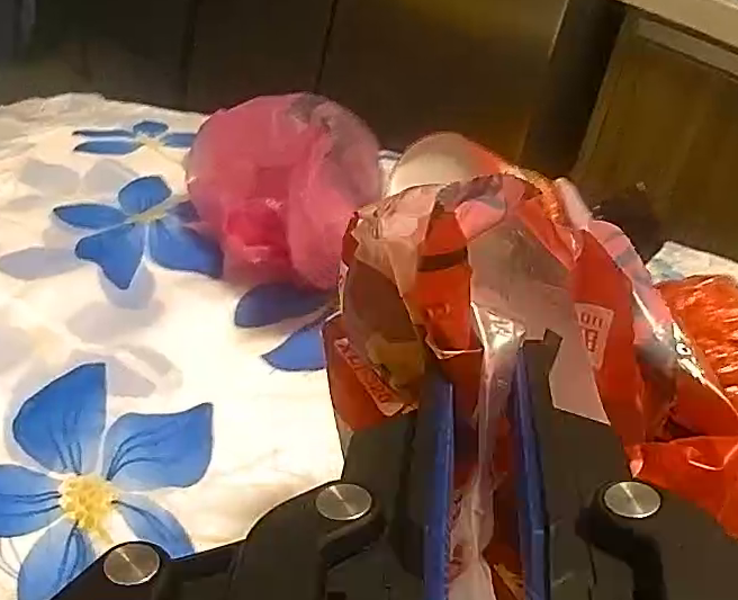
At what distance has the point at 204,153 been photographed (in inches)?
13.03

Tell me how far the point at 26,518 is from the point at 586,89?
89.0 centimetres

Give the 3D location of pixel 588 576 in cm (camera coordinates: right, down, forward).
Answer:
(2.3, 3.2, 7.1)

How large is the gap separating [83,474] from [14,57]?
109.0 cm

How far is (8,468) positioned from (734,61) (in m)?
0.88

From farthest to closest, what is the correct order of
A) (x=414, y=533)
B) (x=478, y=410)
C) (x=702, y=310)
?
(x=702, y=310)
(x=478, y=410)
(x=414, y=533)

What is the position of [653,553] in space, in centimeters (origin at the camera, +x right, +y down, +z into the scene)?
(3.0, 2.9, 6.9)

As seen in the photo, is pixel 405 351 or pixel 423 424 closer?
pixel 423 424

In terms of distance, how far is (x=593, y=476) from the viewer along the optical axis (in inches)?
3.35

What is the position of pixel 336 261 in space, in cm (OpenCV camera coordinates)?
(-1.3, -1.6, 29.1)

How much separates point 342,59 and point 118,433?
0.86 meters

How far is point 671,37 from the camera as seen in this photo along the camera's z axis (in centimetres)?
80.4

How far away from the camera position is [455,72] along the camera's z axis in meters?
0.89

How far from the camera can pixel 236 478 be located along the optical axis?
0.23 metres

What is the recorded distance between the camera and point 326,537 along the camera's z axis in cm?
7.7

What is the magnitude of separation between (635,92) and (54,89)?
1.00m

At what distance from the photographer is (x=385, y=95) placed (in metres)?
0.97

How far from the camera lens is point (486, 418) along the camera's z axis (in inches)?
4.54

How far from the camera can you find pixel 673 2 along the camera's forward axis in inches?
30.26

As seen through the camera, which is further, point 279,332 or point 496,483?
point 279,332

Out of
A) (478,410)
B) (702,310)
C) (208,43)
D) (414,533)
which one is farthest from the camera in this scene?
(208,43)

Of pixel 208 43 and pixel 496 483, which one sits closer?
pixel 496 483

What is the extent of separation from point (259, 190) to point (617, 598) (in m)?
0.26
